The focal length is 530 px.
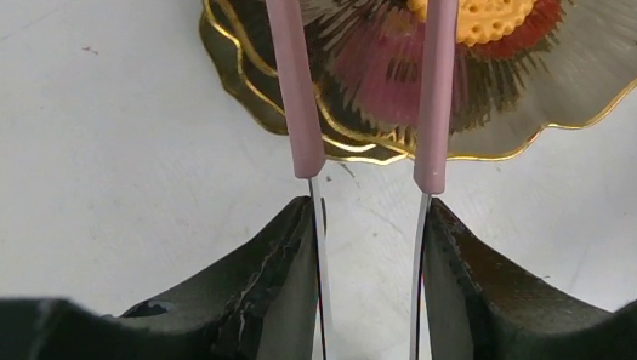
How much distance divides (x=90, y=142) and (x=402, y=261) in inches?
10.28

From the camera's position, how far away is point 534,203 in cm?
42.9

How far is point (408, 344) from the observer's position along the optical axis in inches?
17.67

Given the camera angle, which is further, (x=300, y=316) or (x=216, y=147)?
(x=216, y=147)

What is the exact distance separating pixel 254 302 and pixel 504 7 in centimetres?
13.0

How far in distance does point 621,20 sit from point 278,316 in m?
0.153

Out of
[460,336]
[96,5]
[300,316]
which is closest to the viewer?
[460,336]

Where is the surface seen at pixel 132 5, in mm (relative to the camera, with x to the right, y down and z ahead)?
(-138, -131, 403)

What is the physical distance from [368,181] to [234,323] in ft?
1.189

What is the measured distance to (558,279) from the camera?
441mm

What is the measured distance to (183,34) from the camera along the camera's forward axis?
0.406 m

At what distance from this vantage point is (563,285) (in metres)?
0.442

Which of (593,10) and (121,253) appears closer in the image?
(593,10)

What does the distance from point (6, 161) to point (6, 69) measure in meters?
0.069

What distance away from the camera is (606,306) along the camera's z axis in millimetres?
446

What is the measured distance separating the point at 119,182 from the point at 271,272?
36.4 centimetres

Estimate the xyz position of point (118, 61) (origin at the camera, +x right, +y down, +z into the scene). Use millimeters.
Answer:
(-150, -90, 410)

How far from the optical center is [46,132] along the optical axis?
41.9 centimetres

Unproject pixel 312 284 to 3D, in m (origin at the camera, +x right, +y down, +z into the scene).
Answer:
(-0.001, 0.024, 0.124)

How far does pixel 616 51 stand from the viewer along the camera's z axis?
0.536ft

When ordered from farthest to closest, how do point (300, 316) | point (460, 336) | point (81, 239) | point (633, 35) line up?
point (81, 239) > point (633, 35) > point (300, 316) > point (460, 336)

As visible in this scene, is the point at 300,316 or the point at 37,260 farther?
the point at 37,260

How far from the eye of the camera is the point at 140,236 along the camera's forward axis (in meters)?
0.433
